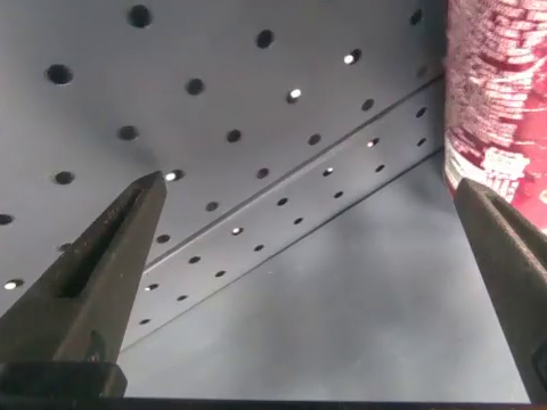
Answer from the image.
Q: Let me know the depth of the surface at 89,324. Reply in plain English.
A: Measured from the camera, the surface at 89,324 is 7.7cm away.
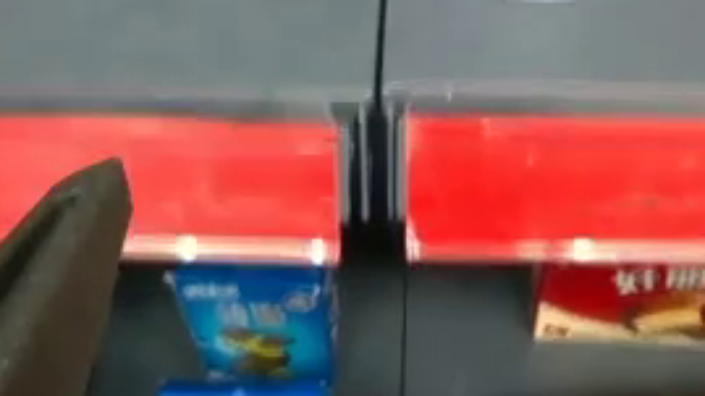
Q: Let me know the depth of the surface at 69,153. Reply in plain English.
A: Measured from the camera, the surface at 69,153 is 25.0cm away.
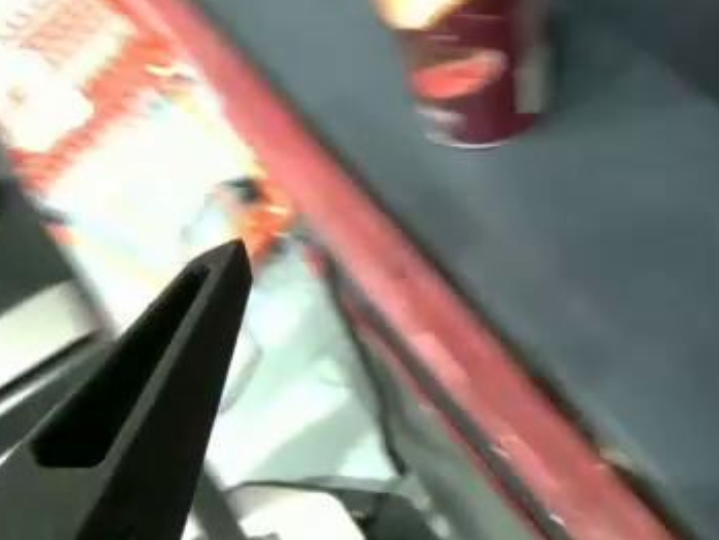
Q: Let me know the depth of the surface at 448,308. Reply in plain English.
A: Measured from the camera, the surface at 448,308 is 29.7cm away.
